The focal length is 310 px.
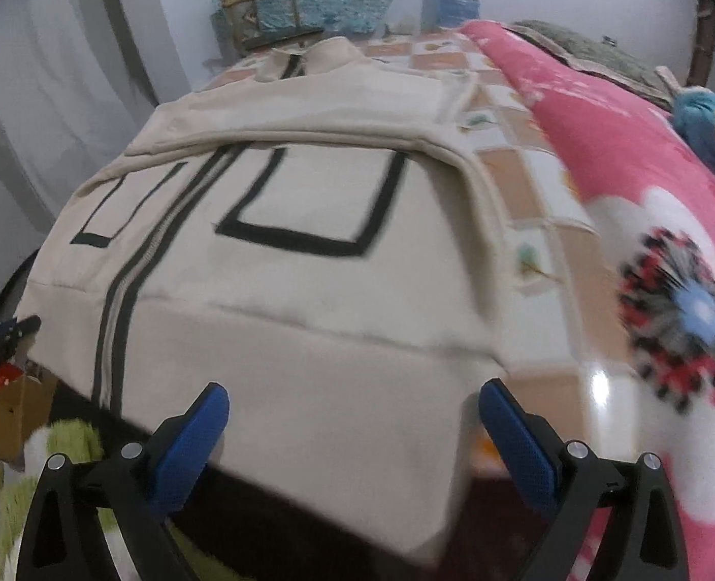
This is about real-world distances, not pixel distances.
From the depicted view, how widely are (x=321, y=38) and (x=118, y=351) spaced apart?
1612 mm

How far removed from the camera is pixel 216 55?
148.6 cm

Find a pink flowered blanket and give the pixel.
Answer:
(659, 248)

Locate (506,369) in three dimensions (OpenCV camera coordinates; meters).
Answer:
(0.067, 0.035, 0.127)

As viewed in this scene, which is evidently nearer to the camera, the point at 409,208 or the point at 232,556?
the point at 232,556

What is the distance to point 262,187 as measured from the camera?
0.237 m

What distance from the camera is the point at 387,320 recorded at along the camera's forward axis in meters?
0.158

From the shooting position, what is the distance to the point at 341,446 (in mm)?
127

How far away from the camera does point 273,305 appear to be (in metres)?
0.167

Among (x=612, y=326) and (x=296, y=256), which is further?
(x=296, y=256)

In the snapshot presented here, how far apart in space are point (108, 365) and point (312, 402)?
0.158 m

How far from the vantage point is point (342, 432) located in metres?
0.130

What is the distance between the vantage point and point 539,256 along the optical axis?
0.156 meters

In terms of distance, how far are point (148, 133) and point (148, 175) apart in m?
0.110

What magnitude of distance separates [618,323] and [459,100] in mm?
263

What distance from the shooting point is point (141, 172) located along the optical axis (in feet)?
0.976

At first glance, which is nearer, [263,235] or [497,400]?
[497,400]

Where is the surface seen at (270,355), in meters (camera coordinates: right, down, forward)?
(-0.044, 0.033, 0.154)
